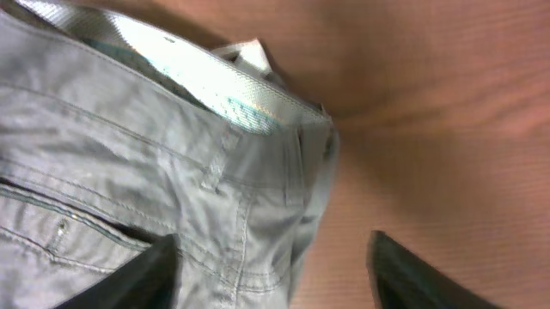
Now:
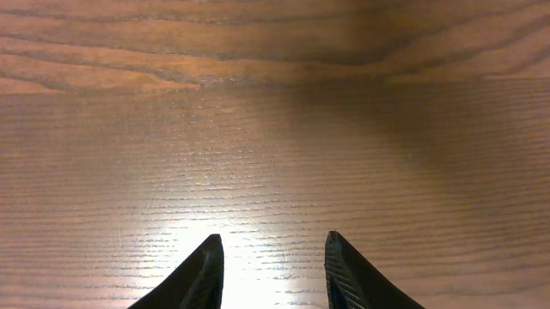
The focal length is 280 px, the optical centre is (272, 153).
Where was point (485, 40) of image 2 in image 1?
[454, 100]
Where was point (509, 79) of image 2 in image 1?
[475, 134]
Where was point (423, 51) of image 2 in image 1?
[400, 107]
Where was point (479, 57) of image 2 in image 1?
[449, 114]
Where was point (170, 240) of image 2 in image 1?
hidden
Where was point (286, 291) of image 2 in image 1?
out of view
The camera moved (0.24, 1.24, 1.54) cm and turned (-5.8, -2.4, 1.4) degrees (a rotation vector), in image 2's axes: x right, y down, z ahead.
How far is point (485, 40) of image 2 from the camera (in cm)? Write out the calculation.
In image 1: (454, 100)
Lens distortion: small
Corrected for the turn = (454, 100) rotated by (5.8, 2.4, -1.4) degrees = (474, 63)
Disparity in y = 63 - 40 = 23 px
Pixels from centre = 63 - 153 = -90 px
Depth = (focal length * move down - pixels from centre * move ahead) / disparity = (280 * 1.24 - (-90) * 1.54) / 23 = (347.2 - (-138.6)) / 23 = 485.8 / 23 = 21.1 cm
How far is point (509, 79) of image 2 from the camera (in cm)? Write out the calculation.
In image 1: (475, 134)
Lens distortion: small
Corrected for the turn = (475, 134) rotated by (5.8, 2.4, -1.4) degrees = (495, 99)
Disparity in y = 99 - 79 = 20 px
Pixels from centre = 99 - 153 = -54 px
Depth = (focal length * move down - pixels from centre * move ahead) / disparity = (280 * 1.24 - (-54) * 1.54) / 20 = (347.2 - (-83.16)) / 20 = 430.36 / 20 = 21.5 cm
